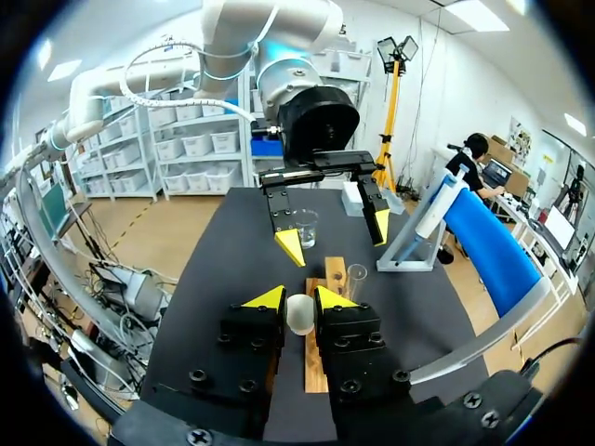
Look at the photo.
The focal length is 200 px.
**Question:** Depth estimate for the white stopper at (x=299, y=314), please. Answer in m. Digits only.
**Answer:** 0.095

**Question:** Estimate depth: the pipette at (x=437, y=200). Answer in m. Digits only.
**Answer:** 0.263

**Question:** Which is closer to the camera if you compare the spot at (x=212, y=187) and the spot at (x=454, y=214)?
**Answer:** spot at (x=454, y=214)

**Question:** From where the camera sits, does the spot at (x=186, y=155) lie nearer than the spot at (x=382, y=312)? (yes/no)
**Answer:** No

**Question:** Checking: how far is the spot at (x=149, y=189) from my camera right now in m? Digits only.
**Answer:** 2.126

